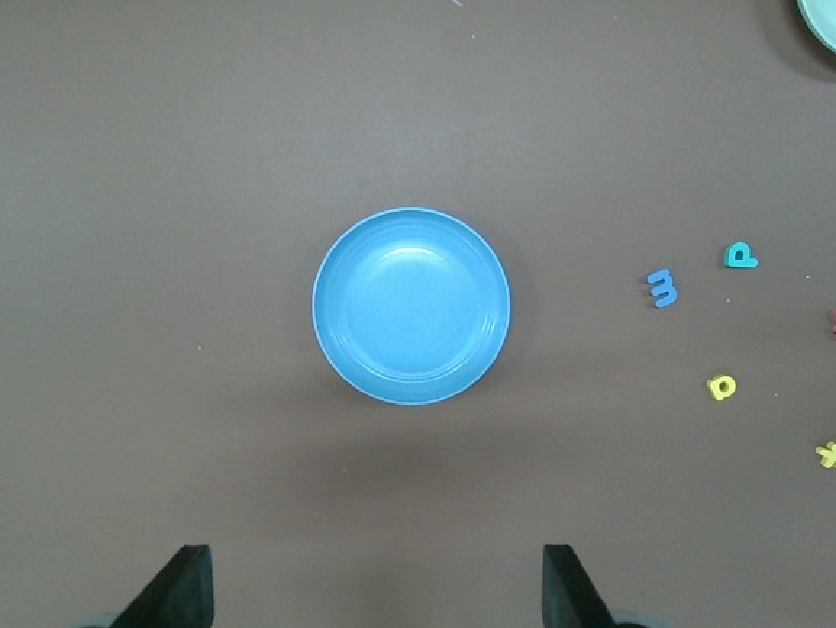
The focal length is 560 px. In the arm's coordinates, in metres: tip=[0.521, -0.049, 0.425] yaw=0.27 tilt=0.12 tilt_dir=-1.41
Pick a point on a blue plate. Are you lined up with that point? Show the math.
Blue plate: at (410, 308)
Going straight down, the gripper lands at: (409, 320)
Offset right in the image ≈ 0.002 m
Offset up in the image ≈ 0.013 m
Image right, in the arm's axes = (cos(yaw), sin(yaw)) = (cos(0.27), sin(0.27)) = (0.964, 0.267)
Image up, in the arm's axes = (-sin(yaw), cos(yaw)) = (-0.267, 0.964)
Move = offset right × image right + offset up × image up = 0.002 × (0.964, 0.267) + 0.013 × (-0.267, 0.964) = (-0.002, 0.013) m
Target = tip + move = (0.521, -0.049) + (-0.002, 0.013) = (0.519, -0.036) m
Length of the move = √((-0.002)² + 0.013²) = 0.013 m
Lined up (within 0.02 m)? 0.013 < 0.02, so yes
